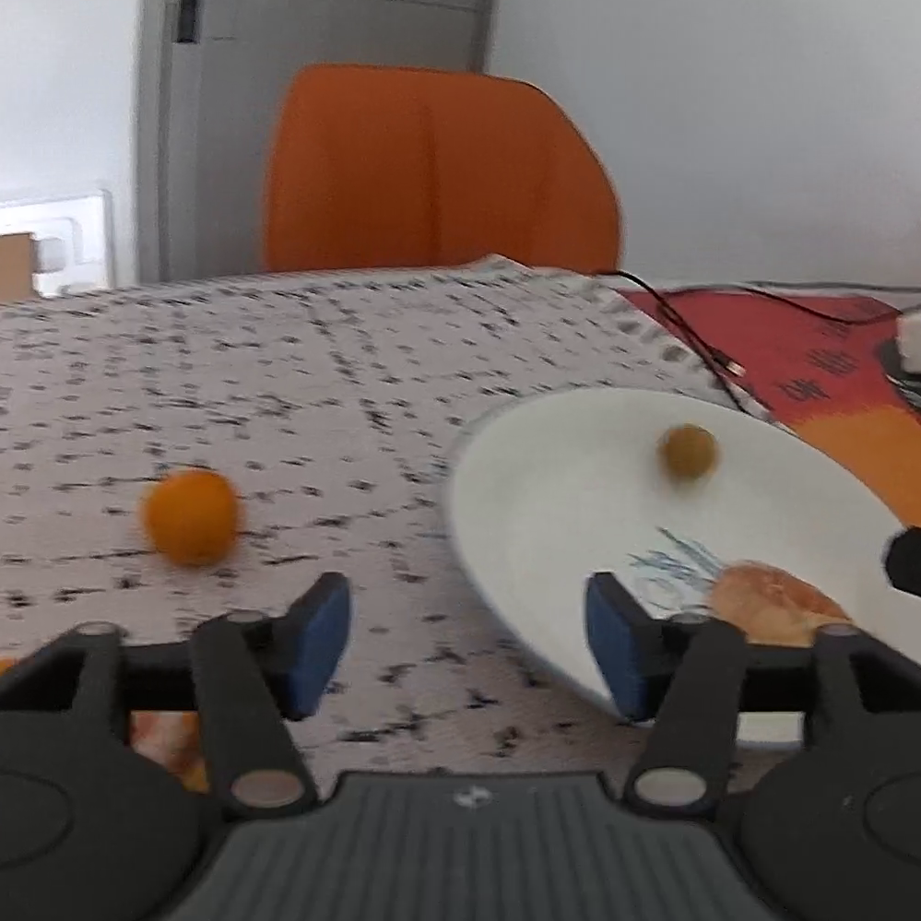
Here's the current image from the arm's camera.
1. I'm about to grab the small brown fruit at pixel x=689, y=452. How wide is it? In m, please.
Approximately 0.030 m.
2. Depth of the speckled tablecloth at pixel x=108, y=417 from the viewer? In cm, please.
Approximately 30.7 cm.
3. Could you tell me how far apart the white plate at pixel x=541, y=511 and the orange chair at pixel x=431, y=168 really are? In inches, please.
Approximately 24.4 in.
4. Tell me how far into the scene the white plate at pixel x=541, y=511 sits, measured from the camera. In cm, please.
Approximately 27.9 cm.
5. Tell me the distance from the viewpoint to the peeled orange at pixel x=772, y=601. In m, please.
Approximately 0.237 m.
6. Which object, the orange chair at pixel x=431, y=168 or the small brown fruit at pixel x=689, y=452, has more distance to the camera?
The orange chair.
